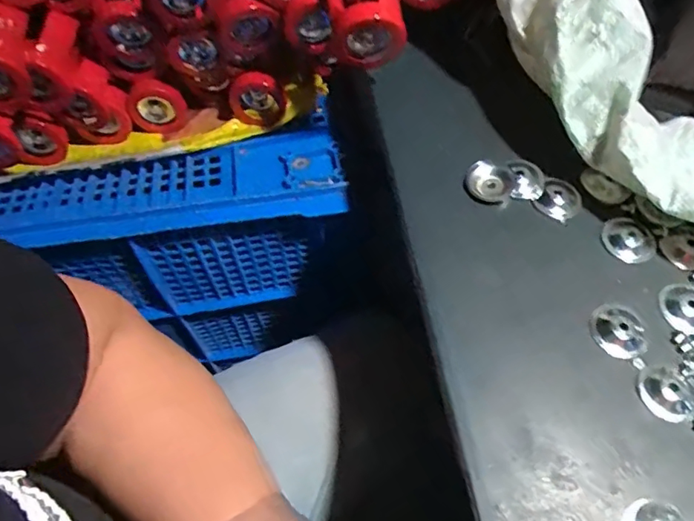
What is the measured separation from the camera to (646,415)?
293 millimetres

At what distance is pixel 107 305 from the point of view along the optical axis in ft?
0.922

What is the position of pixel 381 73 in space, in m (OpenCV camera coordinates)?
(0.027, -0.146, 0.412)

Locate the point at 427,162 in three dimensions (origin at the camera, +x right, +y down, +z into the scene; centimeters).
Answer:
(5.6, -6.8, 36.7)

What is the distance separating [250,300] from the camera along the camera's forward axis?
58.7cm

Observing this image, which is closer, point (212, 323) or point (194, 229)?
point (194, 229)

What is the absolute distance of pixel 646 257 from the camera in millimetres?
345

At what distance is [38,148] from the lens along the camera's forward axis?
1.696ft

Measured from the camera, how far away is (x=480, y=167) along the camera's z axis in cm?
37.2

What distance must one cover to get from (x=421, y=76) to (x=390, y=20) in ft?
0.148

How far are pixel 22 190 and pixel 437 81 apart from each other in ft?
1.334

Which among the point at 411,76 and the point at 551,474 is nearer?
the point at 551,474

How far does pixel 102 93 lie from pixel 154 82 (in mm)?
48

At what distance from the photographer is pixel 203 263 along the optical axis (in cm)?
52.1

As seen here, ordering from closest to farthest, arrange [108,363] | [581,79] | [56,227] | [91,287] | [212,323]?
[108,363], [91,287], [581,79], [56,227], [212,323]

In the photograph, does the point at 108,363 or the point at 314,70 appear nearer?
the point at 108,363

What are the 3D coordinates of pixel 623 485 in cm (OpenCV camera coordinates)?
(14.2, 11.6, 27.2)

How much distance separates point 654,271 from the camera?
339 millimetres

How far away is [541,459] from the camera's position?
0.913ft

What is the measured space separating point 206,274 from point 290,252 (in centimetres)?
8.9

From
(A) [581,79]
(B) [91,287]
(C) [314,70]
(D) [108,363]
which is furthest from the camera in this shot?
(C) [314,70]

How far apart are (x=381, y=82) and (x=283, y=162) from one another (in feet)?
0.405

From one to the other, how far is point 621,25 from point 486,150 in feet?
0.393
